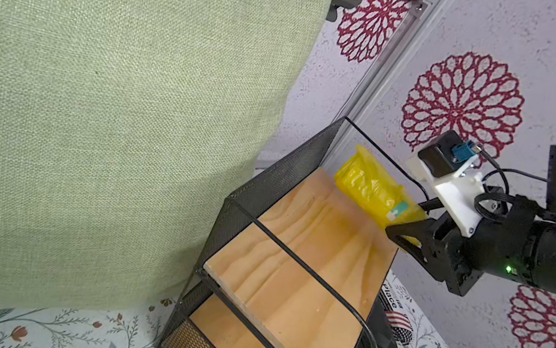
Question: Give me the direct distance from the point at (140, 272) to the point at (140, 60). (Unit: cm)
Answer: Around 20.1 cm

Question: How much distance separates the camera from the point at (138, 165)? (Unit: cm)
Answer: Around 27.7 cm

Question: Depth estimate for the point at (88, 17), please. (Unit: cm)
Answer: Around 21.1 cm

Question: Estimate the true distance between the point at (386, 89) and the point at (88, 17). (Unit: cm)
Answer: Around 71.1 cm

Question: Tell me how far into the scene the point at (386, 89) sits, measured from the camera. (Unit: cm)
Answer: Around 82.3 cm

